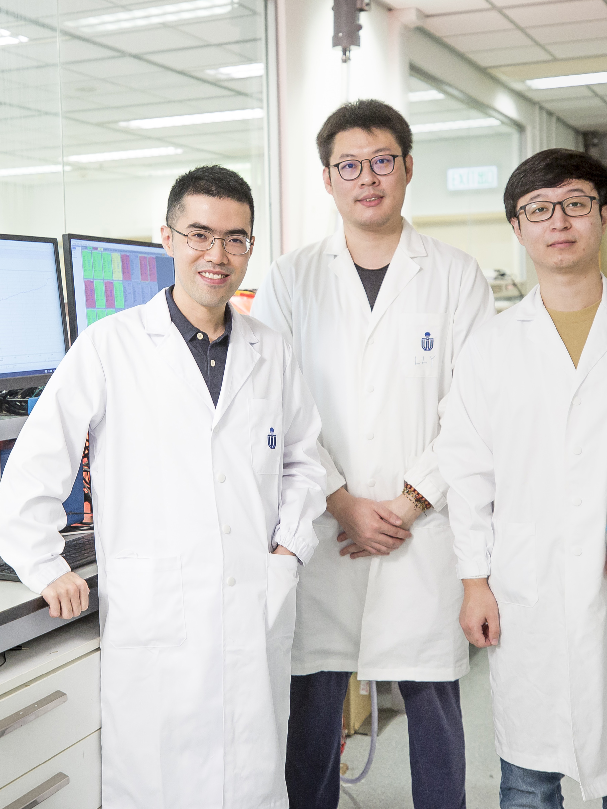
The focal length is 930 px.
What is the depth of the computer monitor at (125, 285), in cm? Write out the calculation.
Endpoints: (65, 282), (174, 282)
Actual size ≈ 25.1 cm
Size in the image = 174 − 65 = 109 px
Distance = focal length × actual size / size in the image = 930 × 25.1 / 109 = 214.2 cm
